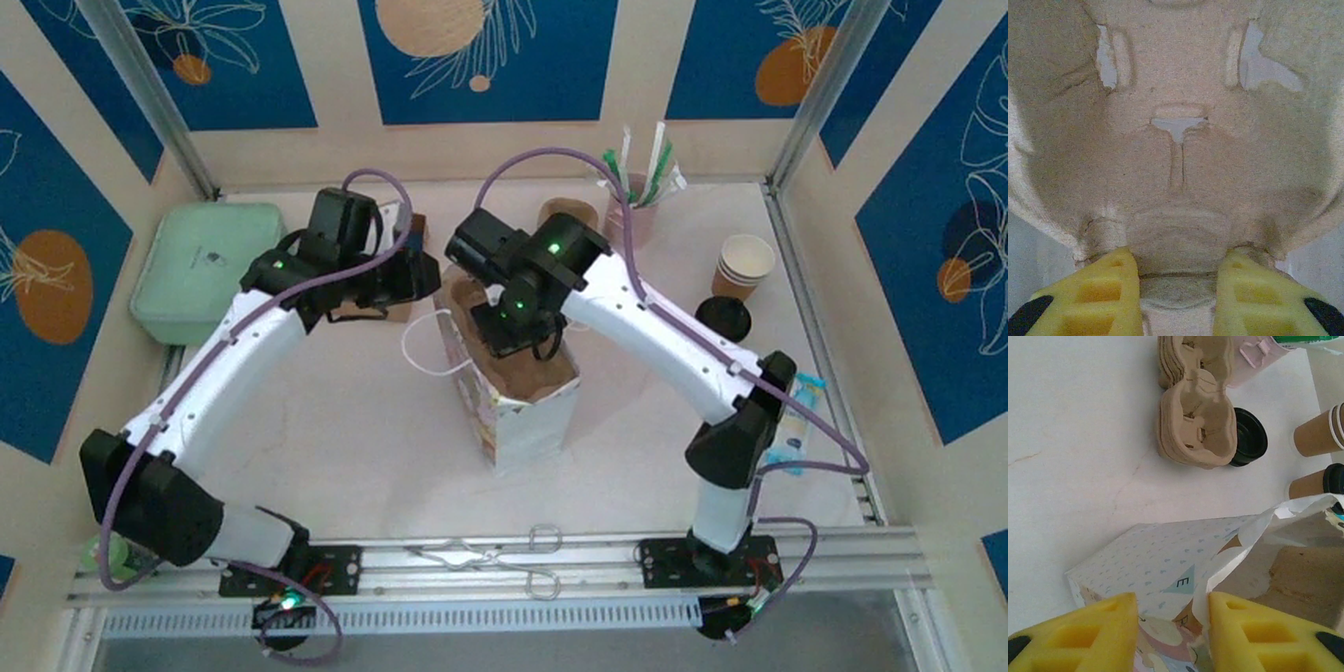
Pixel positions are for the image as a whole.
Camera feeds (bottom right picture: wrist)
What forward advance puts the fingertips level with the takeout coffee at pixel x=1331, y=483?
Approx. 13.7 in.
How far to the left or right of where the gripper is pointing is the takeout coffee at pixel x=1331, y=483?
10.4 in to the right to line up with the takeout coffee at pixel x=1331, y=483.
